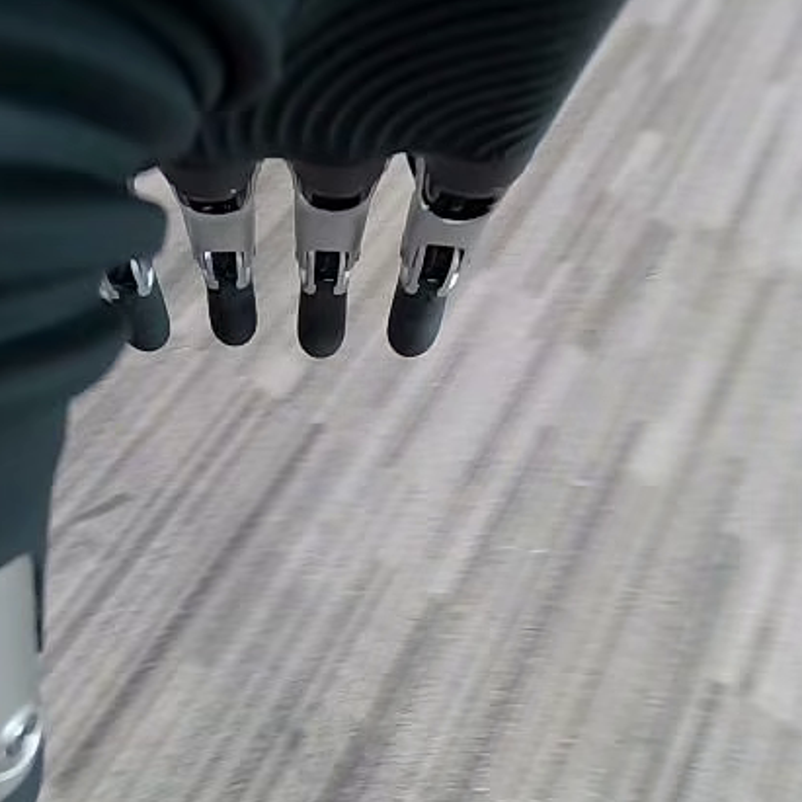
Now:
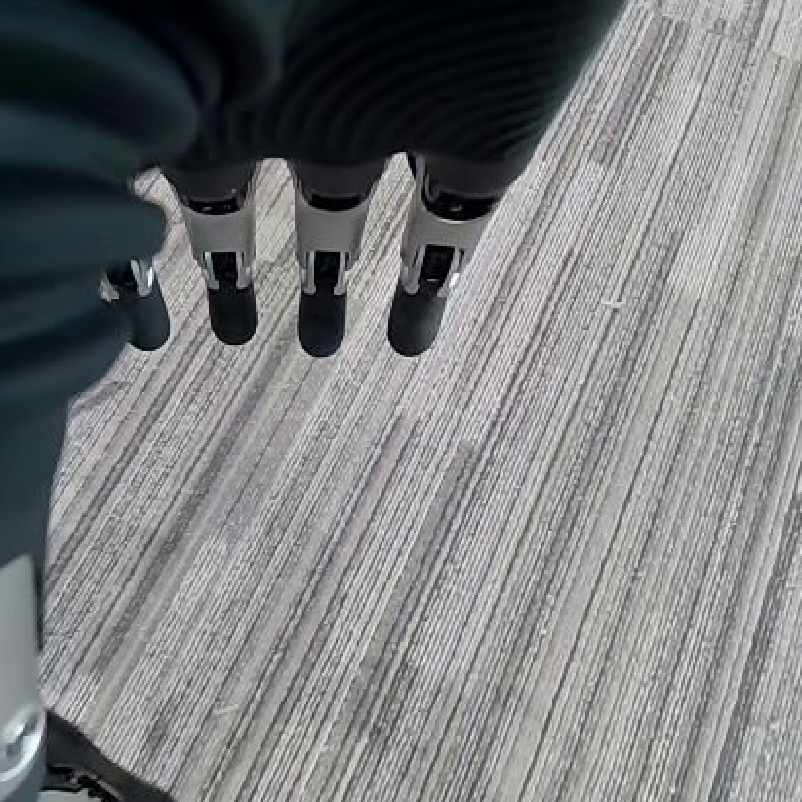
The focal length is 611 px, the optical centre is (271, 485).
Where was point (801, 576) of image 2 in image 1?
[710, 765]
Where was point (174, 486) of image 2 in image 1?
[160, 608]
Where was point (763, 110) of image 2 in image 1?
[723, 326]
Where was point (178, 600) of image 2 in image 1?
[149, 721]
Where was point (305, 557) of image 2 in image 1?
[273, 693]
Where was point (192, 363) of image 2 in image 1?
[191, 489]
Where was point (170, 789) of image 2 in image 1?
out of view
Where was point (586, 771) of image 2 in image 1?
out of view
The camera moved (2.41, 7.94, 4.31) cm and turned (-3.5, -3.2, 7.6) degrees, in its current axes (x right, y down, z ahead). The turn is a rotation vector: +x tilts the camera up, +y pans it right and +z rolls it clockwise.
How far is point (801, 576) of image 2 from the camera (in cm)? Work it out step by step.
Match in image 1: (710, 765)
Lens distortion: small
Corrected for the turn = (710, 765) rotated by (3.5, 3.2, -7.6) degrees = (785, 669)
Parallax in y = 669 - 576 = 93 px
Pixels from centre = 669 - 485 = 184 px
Depth = (focal length * move down - pixels from centre * move ahead) / parallax = (611 * 7.94 - 184 * 4.31) / 93 = (4851.34 - 793.04) / 93 = 4058.3 / 93 = 43.6 cm
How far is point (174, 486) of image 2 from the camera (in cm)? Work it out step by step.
Match in image 1: (160, 608)
Lens distortion: small
Corrected for the turn = (160, 608) rotated by (3.5, 3.2, -7.6) degrees = (210, 580)
Parallax in y = 580 - 486 = 94 px
Pixels from centre = 580 - 485 = 95 px
Depth = (focal length * move down - pixels from centre * move ahead) / parallax = (611 * 7.94 - 95 * 4.31) / 94 = (4851.34 - 409.45) / 94 = 4441.89 / 94 = 47.3 cm
